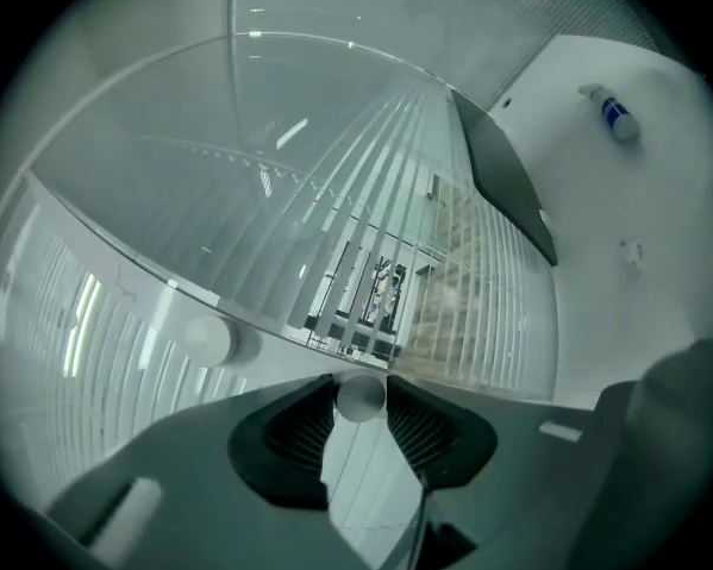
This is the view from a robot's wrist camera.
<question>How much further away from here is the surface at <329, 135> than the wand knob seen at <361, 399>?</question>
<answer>It's 10.1 cm farther away.</answer>
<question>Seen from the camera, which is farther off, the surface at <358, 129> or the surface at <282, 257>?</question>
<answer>It's the surface at <358, 129>.</answer>
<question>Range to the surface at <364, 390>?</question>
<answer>Its depth is about 9.5 cm.</answer>
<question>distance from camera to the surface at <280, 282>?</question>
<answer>Roughly 12.6 cm.</answer>
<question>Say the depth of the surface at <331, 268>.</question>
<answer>14.0 cm from the camera.</answer>
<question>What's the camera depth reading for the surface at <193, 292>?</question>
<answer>Estimated at 10.3 cm.</answer>
